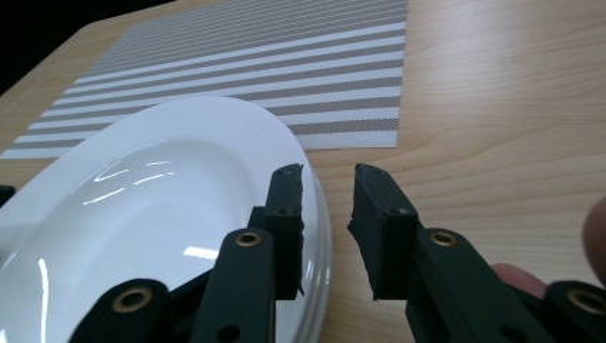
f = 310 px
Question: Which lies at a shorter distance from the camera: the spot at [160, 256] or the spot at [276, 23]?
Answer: The spot at [160, 256]

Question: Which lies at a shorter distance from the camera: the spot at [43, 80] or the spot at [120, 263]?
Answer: The spot at [120, 263]

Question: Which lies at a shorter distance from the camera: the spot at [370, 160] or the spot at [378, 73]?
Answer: The spot at [370, 160]

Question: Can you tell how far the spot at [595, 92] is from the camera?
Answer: 179 millimeters

